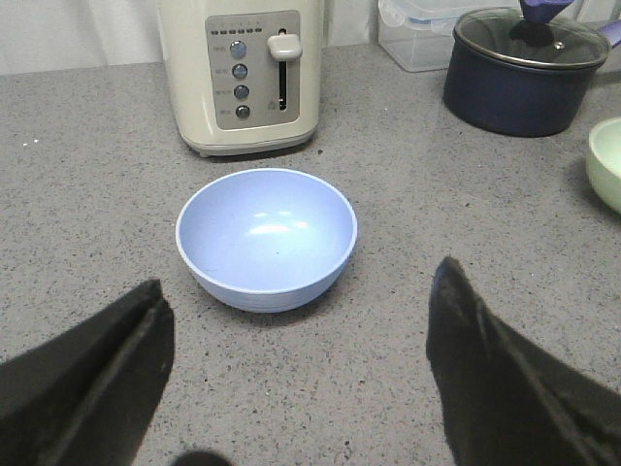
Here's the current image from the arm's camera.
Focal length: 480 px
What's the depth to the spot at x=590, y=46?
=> 51.8 cm
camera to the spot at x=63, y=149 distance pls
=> 51.2 cm
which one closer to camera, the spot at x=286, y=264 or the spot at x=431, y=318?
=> the spot at x=431, y=318
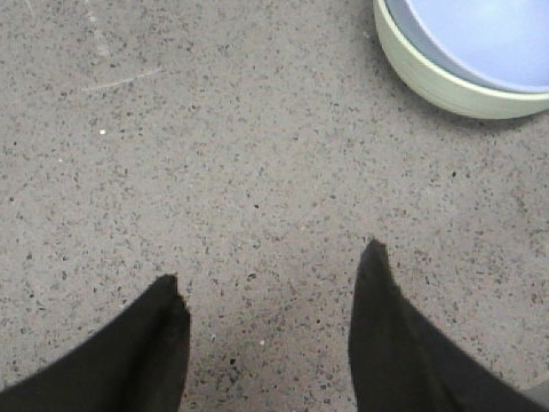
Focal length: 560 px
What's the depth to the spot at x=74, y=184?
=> 29.4 cm
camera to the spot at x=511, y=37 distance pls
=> 34.5 cm
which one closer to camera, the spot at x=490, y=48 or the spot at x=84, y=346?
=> the spot at x=84, y=346
